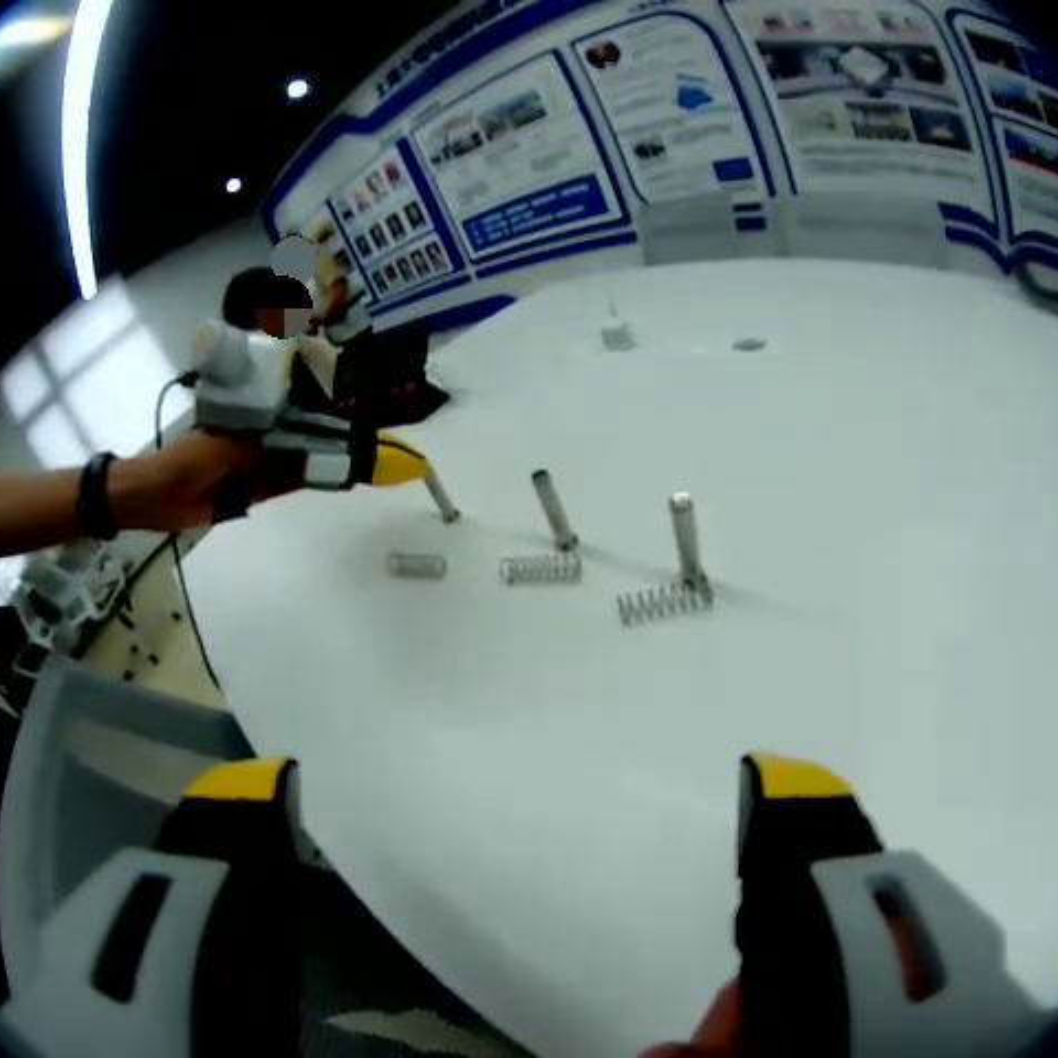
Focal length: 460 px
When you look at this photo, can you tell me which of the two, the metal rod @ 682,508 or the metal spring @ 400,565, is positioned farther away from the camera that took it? metal spring
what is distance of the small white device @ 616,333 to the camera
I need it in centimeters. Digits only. 52
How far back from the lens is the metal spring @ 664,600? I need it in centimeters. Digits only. 24
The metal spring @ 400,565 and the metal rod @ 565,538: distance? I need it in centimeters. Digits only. 13
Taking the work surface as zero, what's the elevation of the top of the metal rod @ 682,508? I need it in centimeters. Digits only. 6
